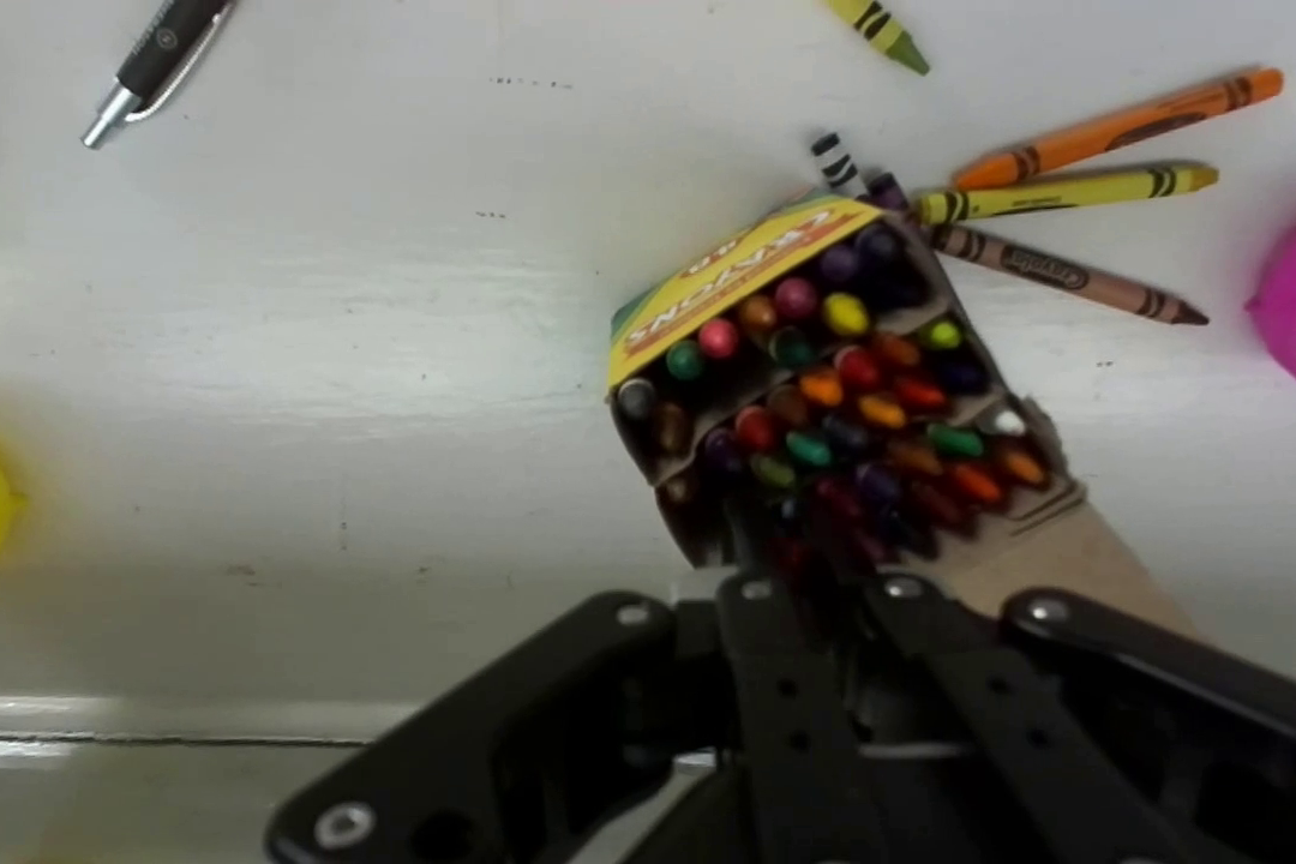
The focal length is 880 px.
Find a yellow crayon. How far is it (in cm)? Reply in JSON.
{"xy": [1072, 195], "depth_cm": 25.8}
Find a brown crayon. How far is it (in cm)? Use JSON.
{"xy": [1072, 277], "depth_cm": 26.7}
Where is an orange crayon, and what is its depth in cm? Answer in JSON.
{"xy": [1123, 126], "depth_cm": 25.3}
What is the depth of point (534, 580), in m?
0.31
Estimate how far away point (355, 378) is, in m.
0.29
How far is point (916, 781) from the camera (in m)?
0.09
